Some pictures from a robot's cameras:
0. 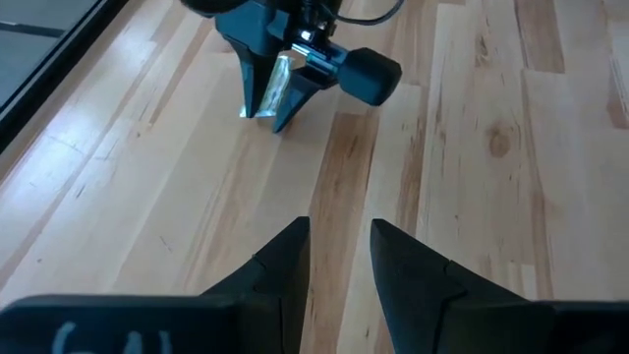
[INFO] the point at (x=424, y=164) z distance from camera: 28.2 cm
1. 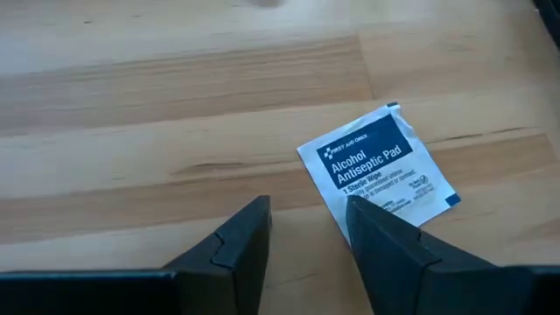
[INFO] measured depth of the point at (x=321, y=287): 10.2 cm
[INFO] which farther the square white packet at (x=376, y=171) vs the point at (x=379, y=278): The square white packet at (x=376, y=171)
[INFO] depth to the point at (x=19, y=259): 9.5 cm
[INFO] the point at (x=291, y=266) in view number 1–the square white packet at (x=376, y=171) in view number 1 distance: 5.1 cm
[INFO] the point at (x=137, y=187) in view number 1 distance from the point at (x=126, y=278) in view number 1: 8.1 cm
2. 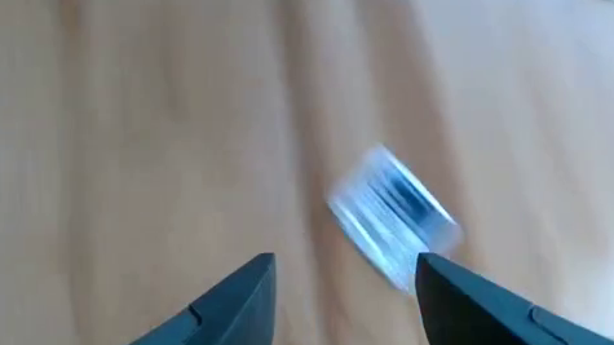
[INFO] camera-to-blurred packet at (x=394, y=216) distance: 20.5 cm
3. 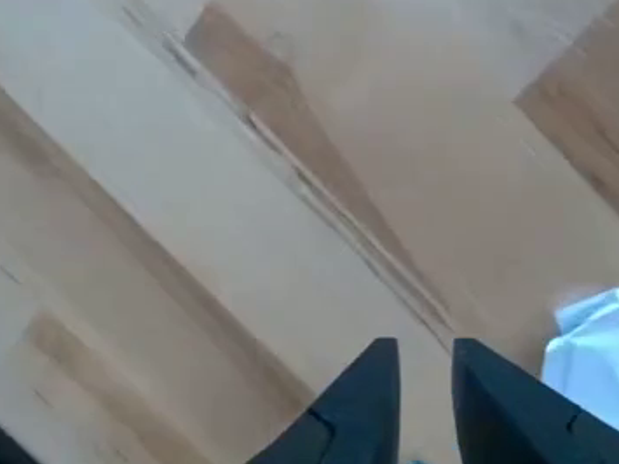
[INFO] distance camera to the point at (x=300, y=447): 6.4 cm
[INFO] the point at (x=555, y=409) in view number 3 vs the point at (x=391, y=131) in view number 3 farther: The point at (x=391, y=131) in view number 3
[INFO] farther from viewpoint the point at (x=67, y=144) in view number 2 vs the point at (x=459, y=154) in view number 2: The point at (x=459, y=154) in view number 2
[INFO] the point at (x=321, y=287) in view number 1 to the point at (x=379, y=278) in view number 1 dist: 3.1 cm
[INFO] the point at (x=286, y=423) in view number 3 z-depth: 16.7 cm
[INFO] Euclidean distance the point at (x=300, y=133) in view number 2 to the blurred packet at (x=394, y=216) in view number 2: 6.2 cm
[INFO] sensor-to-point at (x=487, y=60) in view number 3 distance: 12.2 cm
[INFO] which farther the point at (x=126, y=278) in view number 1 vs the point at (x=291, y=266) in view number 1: The point at (x=291, y=266) in view number 1
